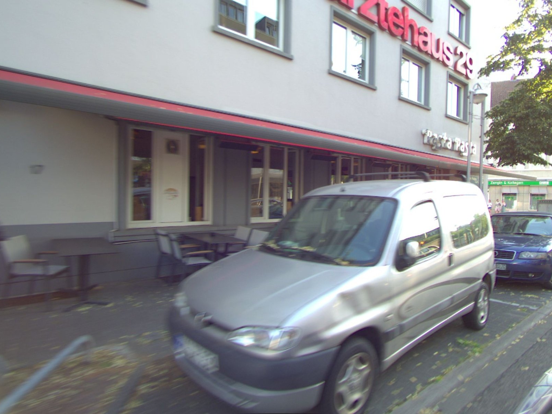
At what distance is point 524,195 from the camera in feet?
118

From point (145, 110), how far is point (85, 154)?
2019mm

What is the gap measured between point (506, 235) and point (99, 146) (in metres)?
7.51

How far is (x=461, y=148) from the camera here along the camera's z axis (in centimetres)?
1377

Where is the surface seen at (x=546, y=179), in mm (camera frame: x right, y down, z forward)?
(27889, -2741, 34761)

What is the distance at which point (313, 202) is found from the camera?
356 cm

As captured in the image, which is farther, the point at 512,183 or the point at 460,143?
the point at 512,183

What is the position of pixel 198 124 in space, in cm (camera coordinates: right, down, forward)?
(-101, -104, 448)

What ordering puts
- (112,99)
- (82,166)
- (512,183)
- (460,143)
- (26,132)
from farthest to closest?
(512,183)
(460,143)
(82,166)
(26,132)
(112,99)

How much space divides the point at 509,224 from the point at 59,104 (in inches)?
323

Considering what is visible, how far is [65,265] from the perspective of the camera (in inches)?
207

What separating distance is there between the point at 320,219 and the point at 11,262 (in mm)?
3920

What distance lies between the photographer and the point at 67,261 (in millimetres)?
5284

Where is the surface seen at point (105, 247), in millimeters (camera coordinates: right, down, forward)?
(-2704, 611, 5476)

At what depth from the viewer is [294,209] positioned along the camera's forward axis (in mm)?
3726

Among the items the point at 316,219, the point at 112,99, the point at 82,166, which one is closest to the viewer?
the point at 316,219

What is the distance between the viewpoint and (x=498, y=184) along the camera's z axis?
37118 millimetres

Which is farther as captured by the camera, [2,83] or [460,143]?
[460,143]

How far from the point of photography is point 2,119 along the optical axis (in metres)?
4.73

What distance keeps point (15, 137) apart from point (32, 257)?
1.63m

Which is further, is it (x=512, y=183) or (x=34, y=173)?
(x=512, y=183)

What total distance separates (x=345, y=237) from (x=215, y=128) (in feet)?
7.23

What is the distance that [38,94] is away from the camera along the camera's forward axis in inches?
133
